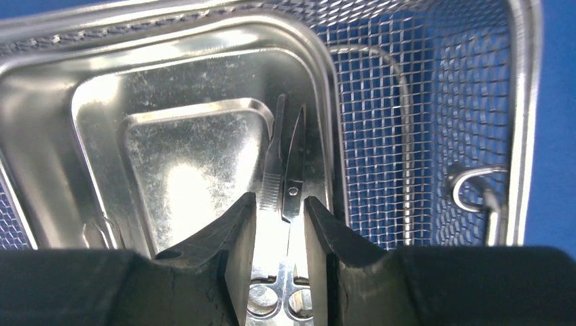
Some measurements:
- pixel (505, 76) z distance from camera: 9.4 centimetres
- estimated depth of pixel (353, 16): 14.2 centimetres
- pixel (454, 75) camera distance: 12.7 centimetres
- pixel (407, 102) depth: 15.2 centimetres
